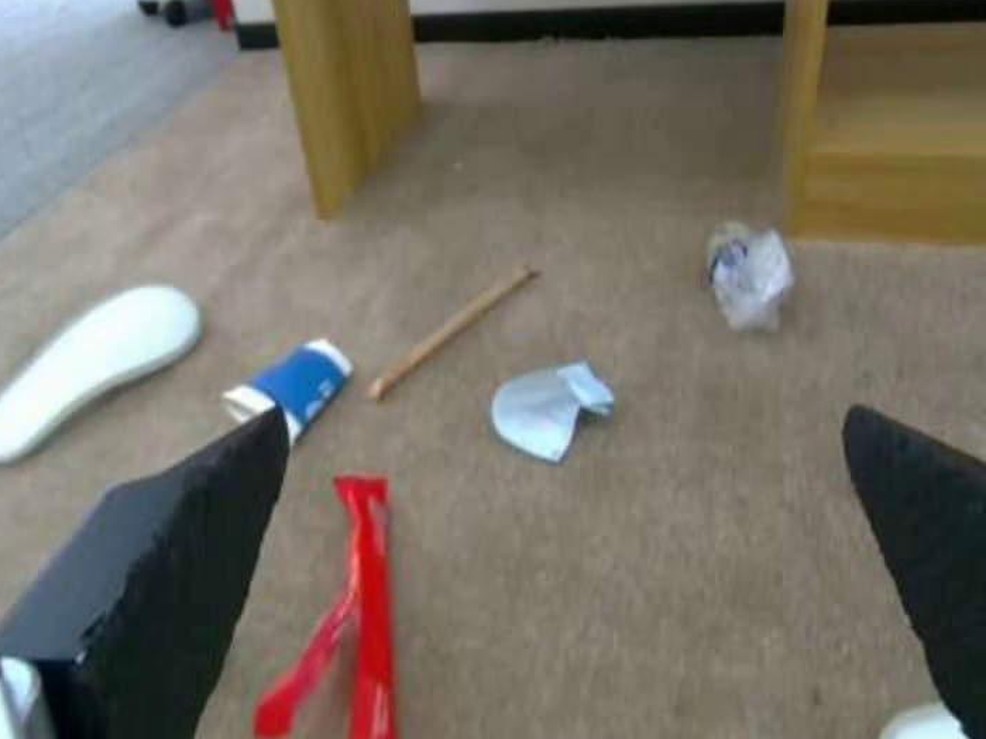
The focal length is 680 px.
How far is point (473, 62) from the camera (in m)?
1.403
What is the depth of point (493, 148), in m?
1.133
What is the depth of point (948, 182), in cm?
77.7
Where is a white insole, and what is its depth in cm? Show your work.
Location: (133, 333)
Endpoints: (59, 333), (99, 395)
Size in the image = sqrt((99 - 59)**2 + (395 - 333)**2) = 74 px
Actual size ~ 8.8 cm
Distance from the camera = focal length * actual size / size in the image = 680 * 8.8 / 74 = 80.9 cm
